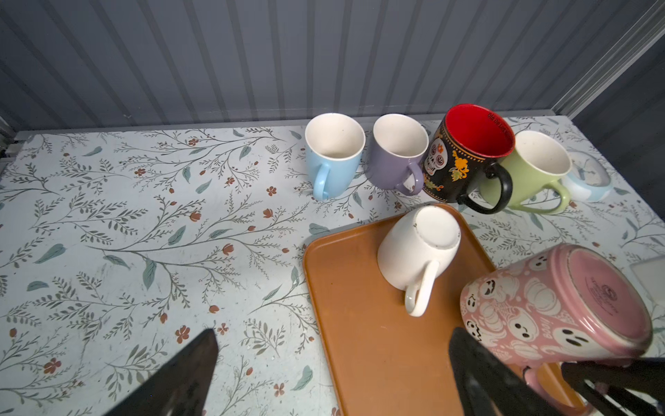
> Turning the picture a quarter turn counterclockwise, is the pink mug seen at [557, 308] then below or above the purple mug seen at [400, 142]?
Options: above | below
above
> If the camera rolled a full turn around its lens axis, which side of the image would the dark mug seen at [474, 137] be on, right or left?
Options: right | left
right
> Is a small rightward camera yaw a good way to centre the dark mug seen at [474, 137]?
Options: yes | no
yes
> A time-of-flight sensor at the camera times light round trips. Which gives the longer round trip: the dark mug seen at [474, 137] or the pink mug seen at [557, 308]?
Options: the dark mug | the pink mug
the dark mug
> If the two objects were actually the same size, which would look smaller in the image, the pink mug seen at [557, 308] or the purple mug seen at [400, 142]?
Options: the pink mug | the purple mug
the purple mug
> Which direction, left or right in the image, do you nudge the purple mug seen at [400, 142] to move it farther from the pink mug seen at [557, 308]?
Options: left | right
left
